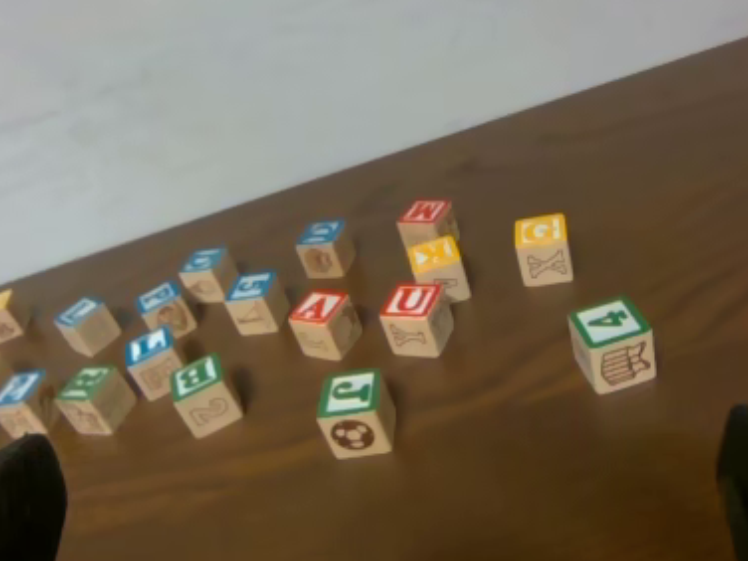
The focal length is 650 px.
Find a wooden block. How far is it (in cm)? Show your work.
Pixel: (205, 396)
Opposite edges: (189, 365), (220, 427)
Size in pixels = sqrt((220 - 189)^2 + (427 - 365)^2) = 69 px
Physical size: about 4.0 cm
Distance = focal length * physical size / size in pixels = 650 * 4.0 / 69 = 37.7 cm
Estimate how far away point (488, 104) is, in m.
0.613
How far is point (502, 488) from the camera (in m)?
0.284
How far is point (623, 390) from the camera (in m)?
0.308
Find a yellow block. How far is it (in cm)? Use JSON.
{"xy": [542, 229], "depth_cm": 38.8}
